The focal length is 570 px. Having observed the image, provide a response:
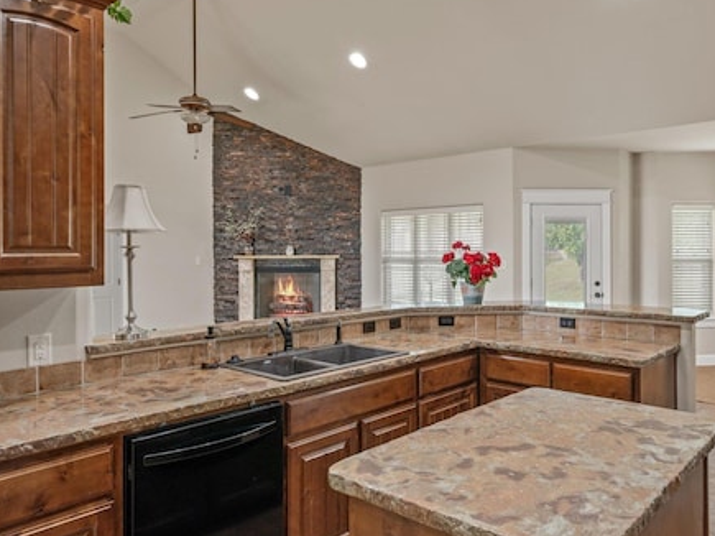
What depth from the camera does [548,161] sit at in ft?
20.9

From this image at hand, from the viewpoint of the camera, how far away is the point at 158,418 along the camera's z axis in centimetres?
217

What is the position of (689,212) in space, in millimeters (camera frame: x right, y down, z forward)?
(4288, -709, 6918)

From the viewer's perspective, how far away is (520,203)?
6382 millimetres

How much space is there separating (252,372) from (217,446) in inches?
21.4

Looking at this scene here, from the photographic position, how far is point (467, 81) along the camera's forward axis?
17.3ft

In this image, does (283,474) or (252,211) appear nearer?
(283,474)

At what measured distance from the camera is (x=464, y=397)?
3428 millimetres

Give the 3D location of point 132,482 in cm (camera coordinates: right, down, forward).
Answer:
(-77, 74, 210)

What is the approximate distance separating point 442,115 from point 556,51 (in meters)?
1.65

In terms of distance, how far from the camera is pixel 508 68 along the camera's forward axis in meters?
4.90

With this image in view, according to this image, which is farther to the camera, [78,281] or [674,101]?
[674,101]

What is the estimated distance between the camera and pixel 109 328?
675 cm

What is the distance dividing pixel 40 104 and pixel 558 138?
502cm

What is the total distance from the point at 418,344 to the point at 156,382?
1.47 m

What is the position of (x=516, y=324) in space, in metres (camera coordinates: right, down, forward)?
(1.15, 0.40, 3.99)

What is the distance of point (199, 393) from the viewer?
240 cm

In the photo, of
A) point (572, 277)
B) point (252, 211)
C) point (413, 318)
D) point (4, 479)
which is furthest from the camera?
point (252, 211)

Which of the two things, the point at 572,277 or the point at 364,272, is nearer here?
the point at 572,277

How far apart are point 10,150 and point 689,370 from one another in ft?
11.7

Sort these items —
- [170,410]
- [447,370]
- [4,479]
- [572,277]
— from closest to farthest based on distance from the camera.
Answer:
[4,479], [170,410], [447,370], [572,277]

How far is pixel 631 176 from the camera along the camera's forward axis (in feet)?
22.3

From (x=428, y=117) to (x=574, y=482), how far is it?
524 cm
